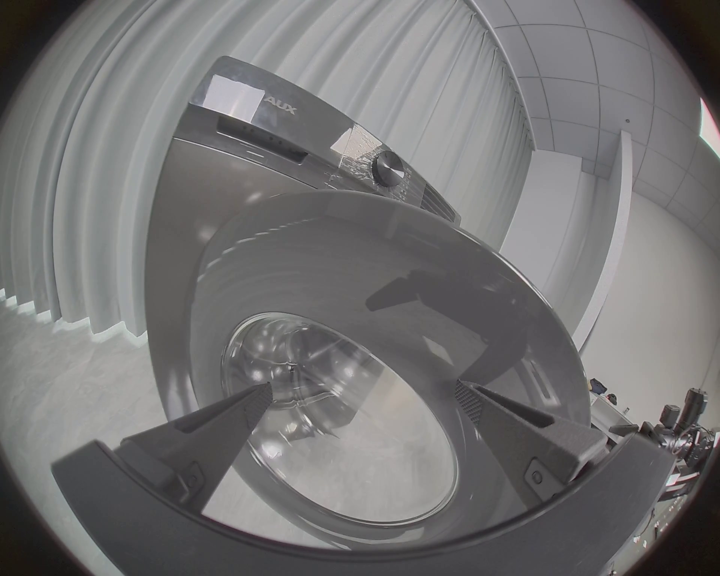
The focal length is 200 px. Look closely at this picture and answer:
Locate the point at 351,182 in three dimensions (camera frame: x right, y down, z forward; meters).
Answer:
(-0.010, -0.157, 0.267)

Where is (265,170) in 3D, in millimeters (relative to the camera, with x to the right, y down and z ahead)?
(-116, -147, 205)

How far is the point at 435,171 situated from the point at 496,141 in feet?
3.131

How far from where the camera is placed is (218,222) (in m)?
0.205

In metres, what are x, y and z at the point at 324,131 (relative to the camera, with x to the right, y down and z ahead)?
(-0.046, -0.209, 0.215)

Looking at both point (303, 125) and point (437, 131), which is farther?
point (437, 131)

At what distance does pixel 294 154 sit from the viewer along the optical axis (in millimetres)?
213

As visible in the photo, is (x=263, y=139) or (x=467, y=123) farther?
(x=467, y=123)

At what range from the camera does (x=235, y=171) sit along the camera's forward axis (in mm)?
188

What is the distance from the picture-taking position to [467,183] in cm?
123.9

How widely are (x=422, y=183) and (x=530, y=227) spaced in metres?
2.553

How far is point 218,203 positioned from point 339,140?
182 millimetres

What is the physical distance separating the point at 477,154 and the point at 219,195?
5.574 ft

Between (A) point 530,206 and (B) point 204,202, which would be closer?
(B) point 204,202

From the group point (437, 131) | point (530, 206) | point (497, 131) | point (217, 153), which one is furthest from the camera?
point (530, 206)

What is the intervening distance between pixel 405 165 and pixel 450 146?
1073mm

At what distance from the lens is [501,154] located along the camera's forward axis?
133.9cm

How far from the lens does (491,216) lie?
64.93 inches

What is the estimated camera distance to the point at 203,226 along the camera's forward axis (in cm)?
19.6

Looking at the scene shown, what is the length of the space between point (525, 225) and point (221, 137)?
114.00 inches

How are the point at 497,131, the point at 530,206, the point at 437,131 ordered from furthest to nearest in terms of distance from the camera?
1. the point at 530,206
2. the point at 497,131
3. the point at 437,131

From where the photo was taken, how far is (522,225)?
1928mm

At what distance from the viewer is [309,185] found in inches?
9.50
